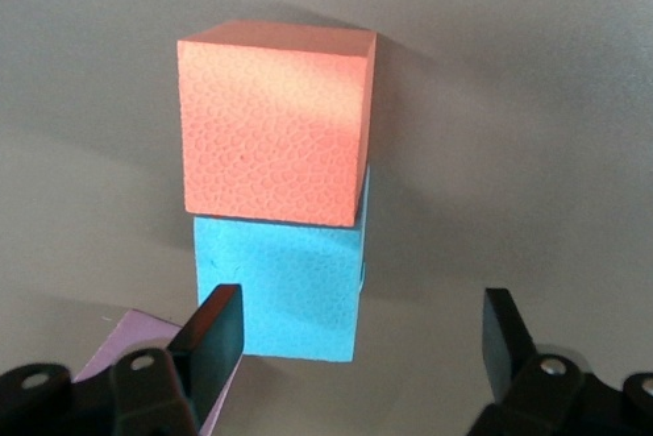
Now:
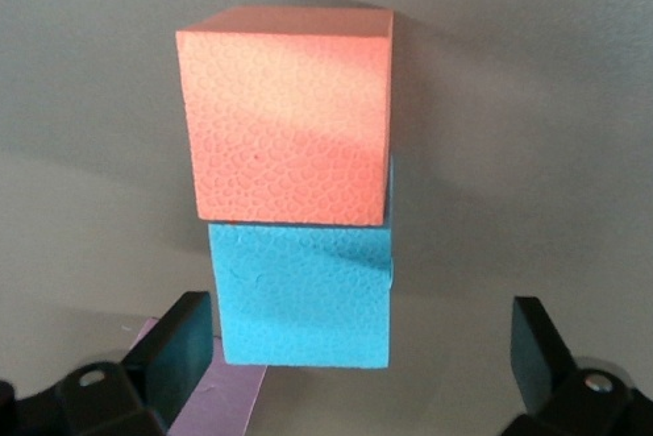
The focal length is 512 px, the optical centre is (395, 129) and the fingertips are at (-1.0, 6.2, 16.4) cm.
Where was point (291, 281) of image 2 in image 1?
[266, 274]
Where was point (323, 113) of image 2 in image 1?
[304, 121]
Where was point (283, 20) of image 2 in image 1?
[275, 35]
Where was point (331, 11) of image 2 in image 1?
[319, 30]
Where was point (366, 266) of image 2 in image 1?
[336, 264]
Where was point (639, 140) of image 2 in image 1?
[597, 164]
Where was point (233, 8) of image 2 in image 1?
[230, 22]
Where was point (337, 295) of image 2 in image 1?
[308, 290]
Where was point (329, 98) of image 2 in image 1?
[311, 108]
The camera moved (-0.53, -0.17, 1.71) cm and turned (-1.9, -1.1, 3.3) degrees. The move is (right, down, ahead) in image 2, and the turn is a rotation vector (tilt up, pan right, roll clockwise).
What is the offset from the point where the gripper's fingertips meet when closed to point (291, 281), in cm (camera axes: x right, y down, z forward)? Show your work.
In image 1: (266, 274)
Lens distortion: small
With the camera's turn undone = (266, 274) rotated by (1.9, 1.1, -3.3) degrees = (285, 262)
Shift in y = 262 − 281 = -19 px
Pixels from centre = 262 − 129 = 133 px
Depth = (focal length × move down − pixels from centre × move ahead) / shift = (512 × (-0.17) − 133 × 1.71) / (-19) = (-87.04 − 227.43) / (-19) = -314.47 / (-19) = 16.6 cm
Right of the camera = (x − centre x) × depth / focal length = (291 − 395) × 16.6 / 512 = -3.4 cm
Down from the camera = (y − centre y) × depth / focal length = (281 − 129) × 16.6 / 512 = 4.9 cm
From the fingertips = (right, down, depth) − fingertips = (-3.4, 4.9, 16.6) − (-1.0, 6.2, 16.4) = (-2.4, -1.3, 0.2) cm
Between the fingers? maybe
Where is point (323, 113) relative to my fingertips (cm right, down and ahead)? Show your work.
In image 1: (304, 121)
Lens distortion: small, but the shift is too small to rely on once the turn is undone
Estimated depth ≈ 14.8 cm
Right of the camera = (x − centre x) × depth / focal length = (323 − 395) × 14.8 / 512 = -2.1 cm
Down from the camera = (y − centre y) × depth / focal length = (113 − 129) × 14.8 / 512 = -0.5 cm
From the fingertips = (right, down, depth) − fingertips = (-2.1, -0.5, 14.8) − (-1.0, 6.2, 16.4) = (-1.1, -6.7, -1.6) cm
Between the fingers? no
